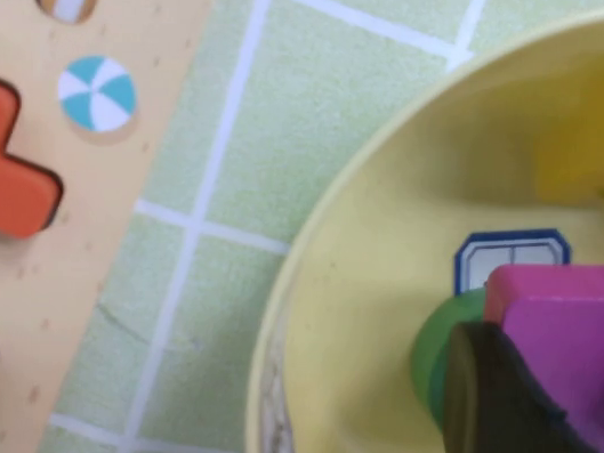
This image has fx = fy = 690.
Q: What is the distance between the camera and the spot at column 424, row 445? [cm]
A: Approximately 13.8 cm.
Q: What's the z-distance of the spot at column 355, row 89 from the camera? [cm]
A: It's about 13.5 cm away.
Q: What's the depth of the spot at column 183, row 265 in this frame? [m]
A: Estimated at 0.138 m.
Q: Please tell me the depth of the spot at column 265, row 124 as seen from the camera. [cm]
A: Looks like 13.4 cm.
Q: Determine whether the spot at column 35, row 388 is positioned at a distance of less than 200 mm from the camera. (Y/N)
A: Y.
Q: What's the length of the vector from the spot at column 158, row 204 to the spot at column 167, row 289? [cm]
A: It's about 1.7 cm.
